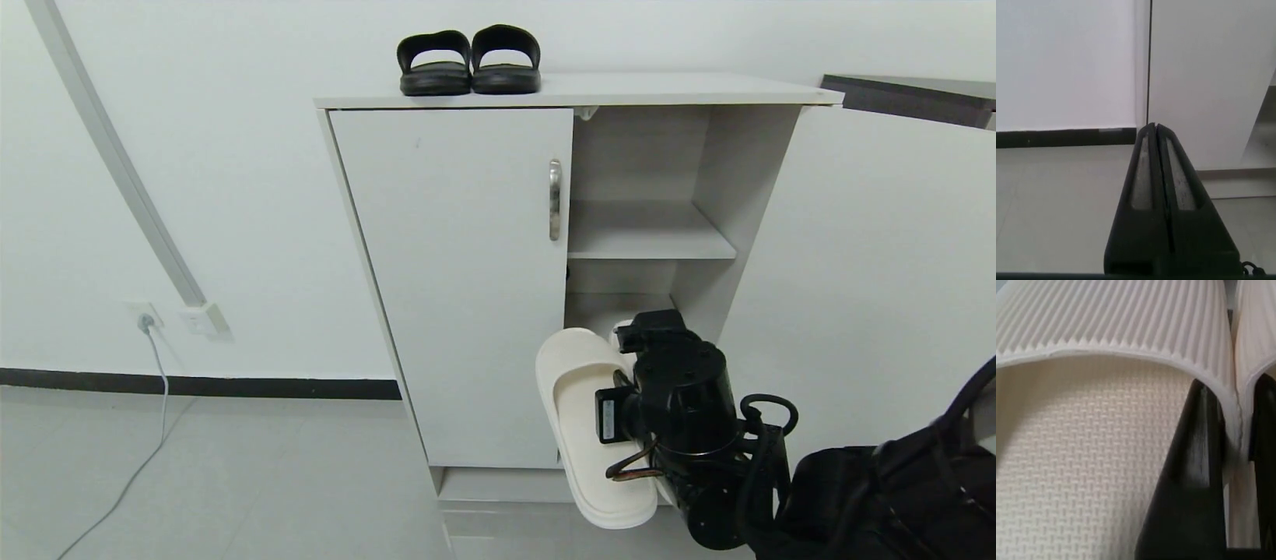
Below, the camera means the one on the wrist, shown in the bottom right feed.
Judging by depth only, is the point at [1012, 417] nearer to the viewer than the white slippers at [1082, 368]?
Nope.
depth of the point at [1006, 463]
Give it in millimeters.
About 154 mm.
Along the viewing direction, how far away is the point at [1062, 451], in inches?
About 5.6 in.
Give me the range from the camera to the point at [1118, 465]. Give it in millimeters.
About 133 mm.
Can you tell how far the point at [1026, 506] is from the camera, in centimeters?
About 14.2 cm.
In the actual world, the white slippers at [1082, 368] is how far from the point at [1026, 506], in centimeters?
About 5.6 cm.
